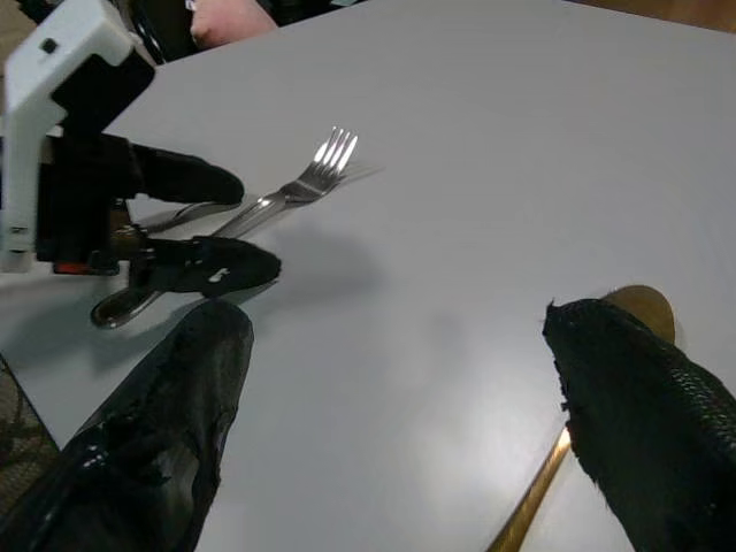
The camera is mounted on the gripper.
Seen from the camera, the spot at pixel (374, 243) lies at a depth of 24.7 cm.
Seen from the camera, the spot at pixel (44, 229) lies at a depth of 17.7 cm.
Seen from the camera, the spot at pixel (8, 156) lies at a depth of 15.2 cm.
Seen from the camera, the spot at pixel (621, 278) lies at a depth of 22.2 cm.
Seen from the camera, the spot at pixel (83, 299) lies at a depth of 22.6 cm.
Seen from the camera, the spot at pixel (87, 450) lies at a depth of 5.8 cm.
